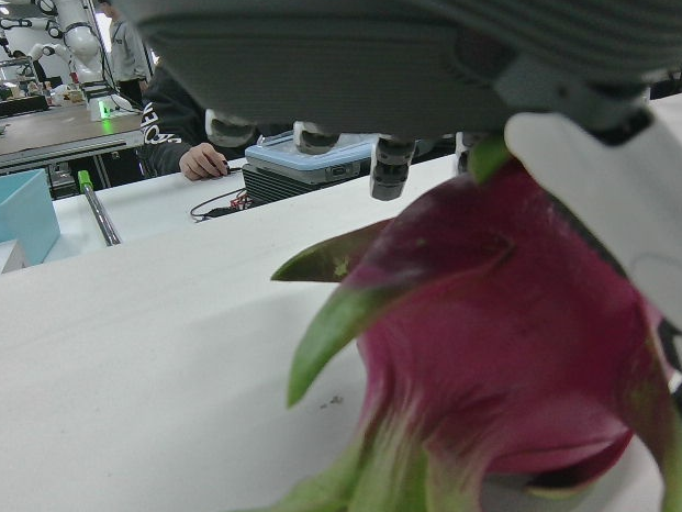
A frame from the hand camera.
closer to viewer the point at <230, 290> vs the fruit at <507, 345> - The fruit at <507, 345>.
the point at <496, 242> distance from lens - 13.1 centimetres.
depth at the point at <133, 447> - 21.5 centimetres.
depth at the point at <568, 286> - 13.0 centimetres.
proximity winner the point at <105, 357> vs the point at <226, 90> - The point at <226, 90>.
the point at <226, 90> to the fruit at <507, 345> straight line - 9.1 centimetres.
